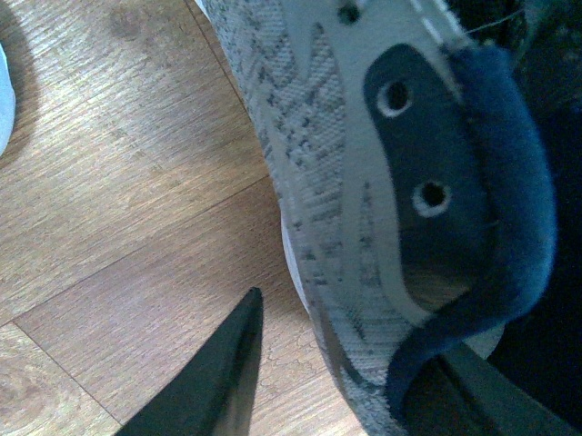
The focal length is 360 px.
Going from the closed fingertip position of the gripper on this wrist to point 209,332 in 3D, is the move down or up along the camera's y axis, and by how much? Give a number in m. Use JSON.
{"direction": "down", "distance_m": 0.030}

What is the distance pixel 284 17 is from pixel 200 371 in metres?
0.07

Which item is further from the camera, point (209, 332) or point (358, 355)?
point (209, 332)

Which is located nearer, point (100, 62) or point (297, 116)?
point (297, 116)

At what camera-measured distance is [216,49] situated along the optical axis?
13.3 cm

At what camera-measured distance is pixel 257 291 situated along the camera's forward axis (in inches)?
3.97

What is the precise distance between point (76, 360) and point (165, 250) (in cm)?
6.7

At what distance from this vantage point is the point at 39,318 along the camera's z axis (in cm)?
15.3

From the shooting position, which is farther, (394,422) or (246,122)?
(246,122)

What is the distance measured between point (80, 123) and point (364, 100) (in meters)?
0.12

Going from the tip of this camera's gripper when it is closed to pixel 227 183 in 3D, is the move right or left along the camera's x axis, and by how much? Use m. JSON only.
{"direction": "left", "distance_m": 0.035}

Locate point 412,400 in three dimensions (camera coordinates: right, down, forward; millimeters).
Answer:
(25, 37, 75)

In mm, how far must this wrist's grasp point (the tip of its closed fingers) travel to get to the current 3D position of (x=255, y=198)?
65

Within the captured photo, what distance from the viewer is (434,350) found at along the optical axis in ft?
0.21

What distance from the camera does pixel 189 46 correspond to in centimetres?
13.1

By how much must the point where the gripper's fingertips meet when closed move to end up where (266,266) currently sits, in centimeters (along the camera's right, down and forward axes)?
(-1.9, -0.2, 6.2)

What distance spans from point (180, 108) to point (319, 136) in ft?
0.30

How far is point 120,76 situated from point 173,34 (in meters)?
0.03

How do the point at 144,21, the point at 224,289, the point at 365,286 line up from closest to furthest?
the point at 365,286, the point at 144,21, the point at 224,289

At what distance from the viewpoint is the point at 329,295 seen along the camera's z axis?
2.82 inches

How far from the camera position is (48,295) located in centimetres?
15.1

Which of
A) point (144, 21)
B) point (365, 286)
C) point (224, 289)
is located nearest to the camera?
point (365, 286)

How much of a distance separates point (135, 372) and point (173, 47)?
143mm

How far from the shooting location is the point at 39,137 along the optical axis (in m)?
0.13

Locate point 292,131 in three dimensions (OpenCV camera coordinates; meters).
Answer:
(0.000, -0.018, 0.069)

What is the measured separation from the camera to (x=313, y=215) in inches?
2.74

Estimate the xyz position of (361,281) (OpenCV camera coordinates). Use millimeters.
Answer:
(13, 11, 66)
